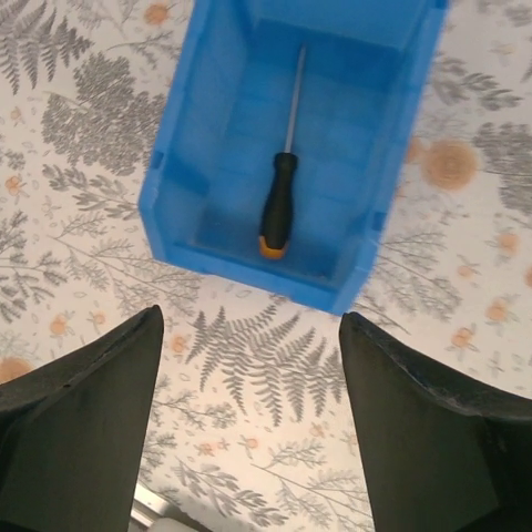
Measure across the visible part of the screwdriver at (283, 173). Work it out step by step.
Physical span ≈ 18.6 cm
Opposite edges: (271, 259), (302, 46)
Span in pixels = sqrt((302 - 271)^2 + (259 - 46)^2) = 215 px
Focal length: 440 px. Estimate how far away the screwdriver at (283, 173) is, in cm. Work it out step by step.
Depth = focal length * physical span / span in pixels = 440 * 18.6 / 215 = 38.1 cm
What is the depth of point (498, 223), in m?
0.356
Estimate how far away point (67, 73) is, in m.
0.405
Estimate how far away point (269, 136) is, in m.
0.378
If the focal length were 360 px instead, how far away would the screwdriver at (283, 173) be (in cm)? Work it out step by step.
Depth = focal length * physical span / span in pixels = 360 * 18.6 / 215 = 31.1 cm
